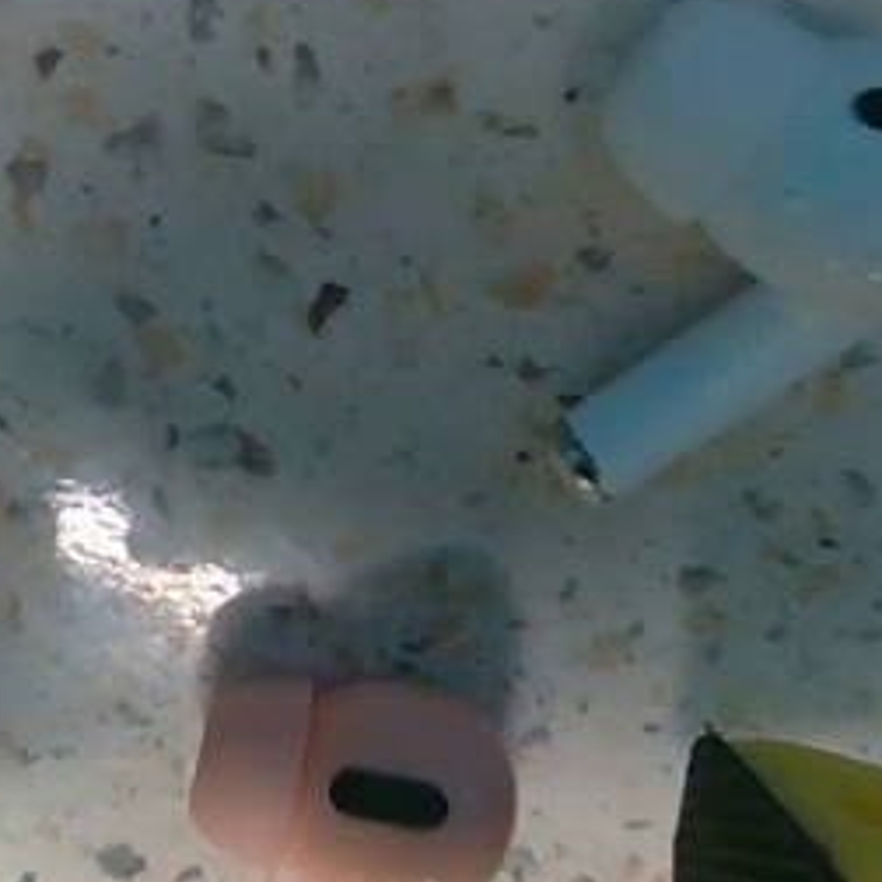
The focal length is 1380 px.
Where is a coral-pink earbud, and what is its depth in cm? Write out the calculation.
Position in the image: (369, 789)
Edges: (270, 868), (505, 759)
Size in the image = sqrt((505 - 270)^2 + (868 - 759)^2) = 259 px
True size ≈ 1.7 cm
Distance from the camera = focal length * true size / size in the image = 1380 * 1.7 / 259 = 9.1 cm
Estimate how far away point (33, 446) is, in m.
0.090
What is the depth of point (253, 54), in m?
0.081
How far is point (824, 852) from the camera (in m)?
0.071
